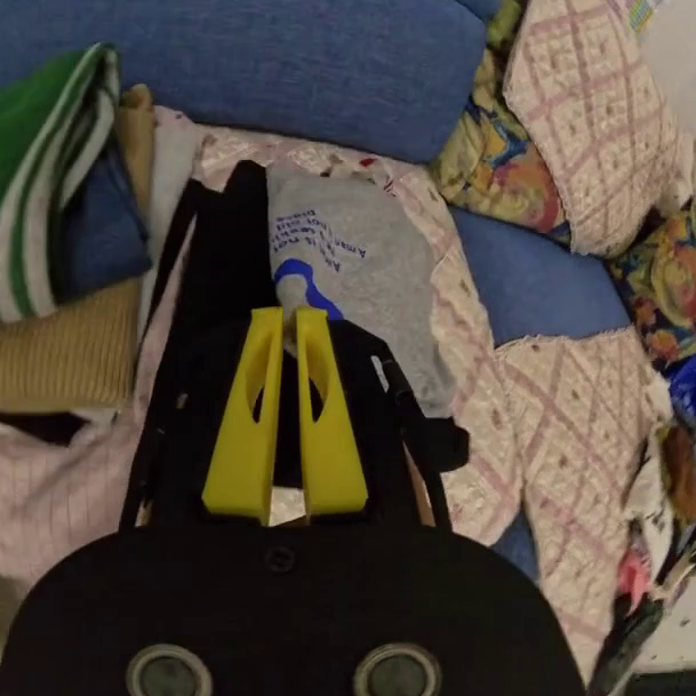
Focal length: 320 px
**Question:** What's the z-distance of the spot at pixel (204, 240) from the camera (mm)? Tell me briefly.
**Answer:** 332 mm.

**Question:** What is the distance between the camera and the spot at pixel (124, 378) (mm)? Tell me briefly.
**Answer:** Somewhere near 241 mm.

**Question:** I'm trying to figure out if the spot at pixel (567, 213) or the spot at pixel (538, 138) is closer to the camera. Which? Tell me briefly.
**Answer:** It's the spot at pixel (538, 138).

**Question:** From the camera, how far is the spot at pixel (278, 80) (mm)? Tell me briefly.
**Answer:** Its depth is about 352 mm.

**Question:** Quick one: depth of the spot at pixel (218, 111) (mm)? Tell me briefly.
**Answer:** Depth: 367 mm.

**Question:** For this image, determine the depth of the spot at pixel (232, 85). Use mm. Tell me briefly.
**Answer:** Around 337 mm.

